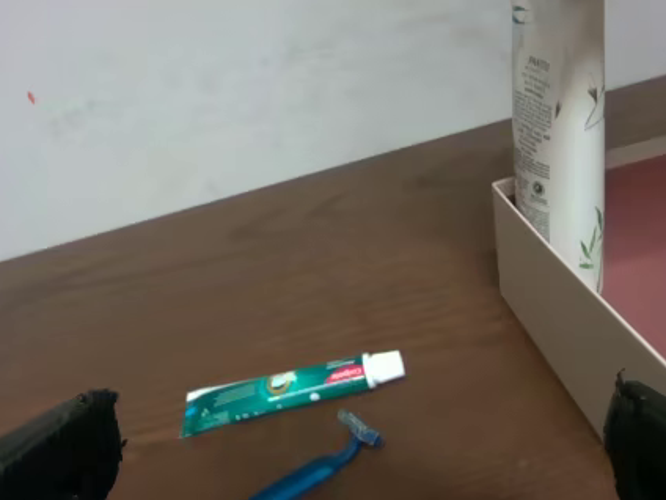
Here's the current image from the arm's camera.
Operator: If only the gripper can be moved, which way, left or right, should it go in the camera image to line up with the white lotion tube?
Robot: Right
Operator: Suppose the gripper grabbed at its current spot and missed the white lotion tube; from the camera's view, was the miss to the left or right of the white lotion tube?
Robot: Left
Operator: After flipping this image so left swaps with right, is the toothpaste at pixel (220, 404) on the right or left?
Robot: Right
